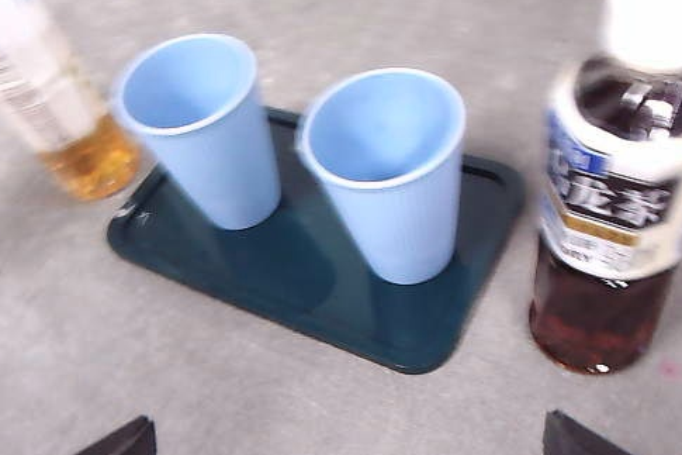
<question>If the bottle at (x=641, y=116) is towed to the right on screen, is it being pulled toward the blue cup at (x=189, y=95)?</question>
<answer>no</answer>
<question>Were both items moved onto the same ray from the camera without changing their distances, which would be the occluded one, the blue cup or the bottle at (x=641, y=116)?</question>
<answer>the blue cup</answer>
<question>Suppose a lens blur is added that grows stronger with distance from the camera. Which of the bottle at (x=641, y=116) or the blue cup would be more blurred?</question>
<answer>the blue cup</answer>
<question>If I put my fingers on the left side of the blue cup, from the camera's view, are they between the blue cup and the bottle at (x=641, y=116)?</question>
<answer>no</answer>
